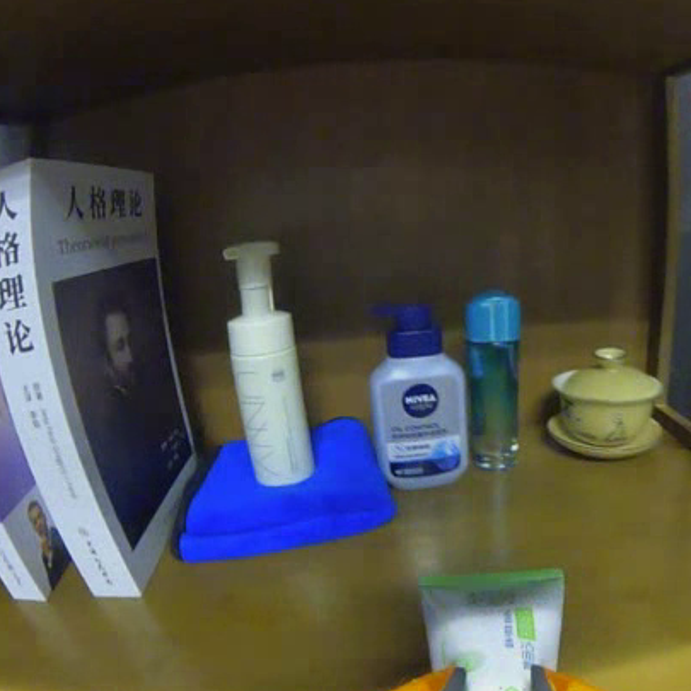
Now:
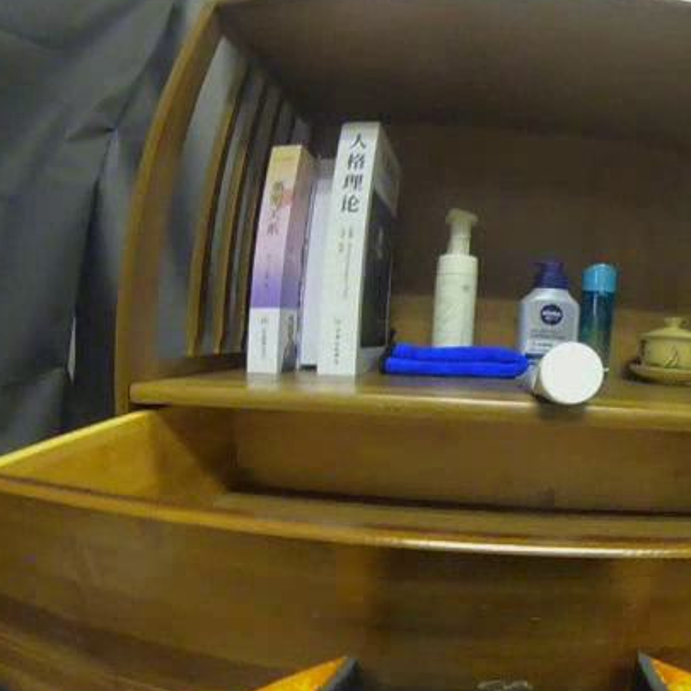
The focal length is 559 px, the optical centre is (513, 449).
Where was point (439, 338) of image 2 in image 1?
[258, 458]
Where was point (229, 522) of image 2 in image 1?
moved
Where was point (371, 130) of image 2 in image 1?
[18, 184]
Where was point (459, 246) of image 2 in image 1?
[257, 301]
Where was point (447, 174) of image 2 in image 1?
[240, 154]
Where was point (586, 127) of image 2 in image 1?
[454, 43]
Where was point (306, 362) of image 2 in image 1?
[84, 552]
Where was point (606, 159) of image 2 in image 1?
[491, 90]
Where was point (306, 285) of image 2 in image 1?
[29, 461]
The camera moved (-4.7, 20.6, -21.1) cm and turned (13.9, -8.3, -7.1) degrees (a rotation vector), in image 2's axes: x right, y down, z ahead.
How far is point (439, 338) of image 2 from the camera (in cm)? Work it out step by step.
Match in image 1: (258, 458)
Lens distortion: too large to triangulate
Estimated depth ≈ 56.1 cm
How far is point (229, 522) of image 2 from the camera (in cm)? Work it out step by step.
Match in image 1: it moved, so can't triangulate
Estimated depth ≈ 14.0 cm
